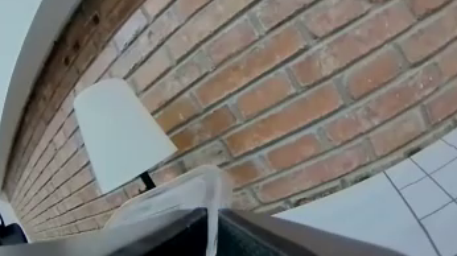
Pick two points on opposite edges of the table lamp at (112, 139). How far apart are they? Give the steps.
Actual span ~ 13.3 cm
Edges: (86, 148), (158, 124)
Apparent span = sqrt((158 - 86)**2 + (148 - 124)**2) = 76 px
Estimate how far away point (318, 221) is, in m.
0.282
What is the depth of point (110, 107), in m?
0.315
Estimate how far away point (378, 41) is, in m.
0.264
